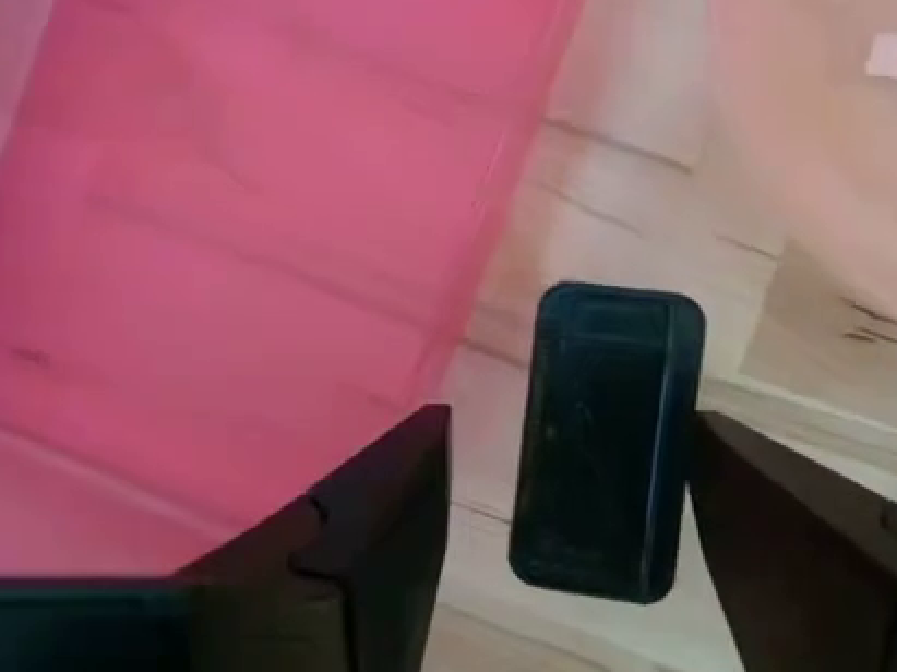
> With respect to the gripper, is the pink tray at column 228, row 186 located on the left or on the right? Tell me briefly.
Left, no doubt.
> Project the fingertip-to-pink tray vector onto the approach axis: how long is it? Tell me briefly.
The pink tray: 5.2 inches.
